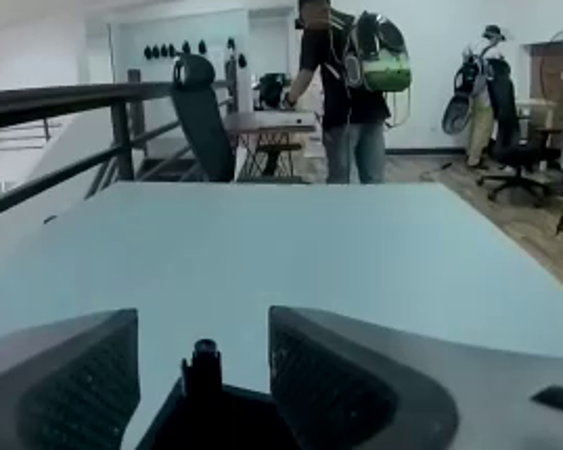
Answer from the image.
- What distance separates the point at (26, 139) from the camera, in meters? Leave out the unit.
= 4.059
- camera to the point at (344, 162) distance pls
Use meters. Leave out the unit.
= 1.931
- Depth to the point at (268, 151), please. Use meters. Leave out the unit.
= 1.728
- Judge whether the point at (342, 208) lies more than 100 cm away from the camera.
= No
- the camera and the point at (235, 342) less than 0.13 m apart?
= No
